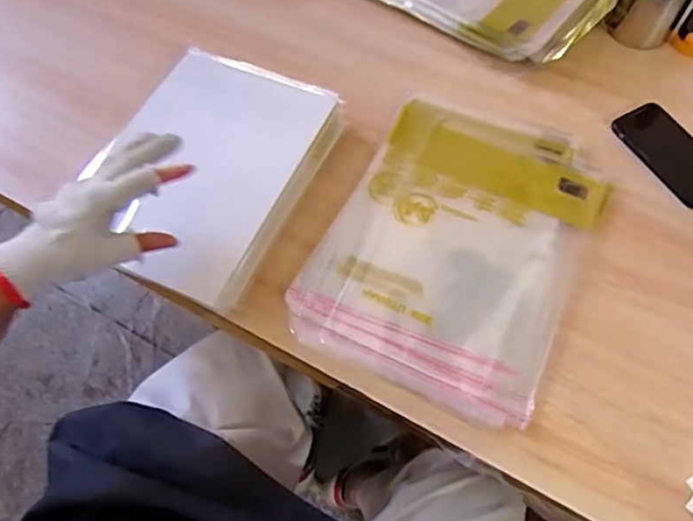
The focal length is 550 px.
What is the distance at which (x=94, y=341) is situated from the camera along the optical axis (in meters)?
1.35

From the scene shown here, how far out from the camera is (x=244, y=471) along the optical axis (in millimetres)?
571

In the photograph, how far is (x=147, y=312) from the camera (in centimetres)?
140.4

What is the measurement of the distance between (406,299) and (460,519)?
245 mm

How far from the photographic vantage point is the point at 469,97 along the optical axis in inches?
27.80

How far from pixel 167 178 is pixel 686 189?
0.59 m

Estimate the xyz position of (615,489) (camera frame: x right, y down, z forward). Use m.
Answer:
(0.253, 0.216, 0.509)

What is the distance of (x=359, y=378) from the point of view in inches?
21.78

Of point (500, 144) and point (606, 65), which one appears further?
point (606, 65)

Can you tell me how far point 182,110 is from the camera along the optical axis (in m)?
0.59

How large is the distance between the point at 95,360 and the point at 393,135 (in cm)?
101.5

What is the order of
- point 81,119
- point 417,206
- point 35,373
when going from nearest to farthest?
point 417,206, point 81,119, point 35,373

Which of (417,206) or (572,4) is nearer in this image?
(417,206)

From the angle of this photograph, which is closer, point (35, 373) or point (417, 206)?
point (417, 206)

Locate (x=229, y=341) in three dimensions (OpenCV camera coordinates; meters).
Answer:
(-0.143, 0.100, 0.674)

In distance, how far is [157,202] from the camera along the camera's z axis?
61.2 centimetres

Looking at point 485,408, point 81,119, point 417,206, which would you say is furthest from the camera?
point 81,119

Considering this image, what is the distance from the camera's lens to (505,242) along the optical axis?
614 millimetres

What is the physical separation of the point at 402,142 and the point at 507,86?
16.2 centimetres

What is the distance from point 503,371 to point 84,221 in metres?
0.41

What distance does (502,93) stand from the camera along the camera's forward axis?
0.71 metres

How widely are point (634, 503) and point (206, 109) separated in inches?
22.57

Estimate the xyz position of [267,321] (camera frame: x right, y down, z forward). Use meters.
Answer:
(-0.082, 0.064, 0.572)
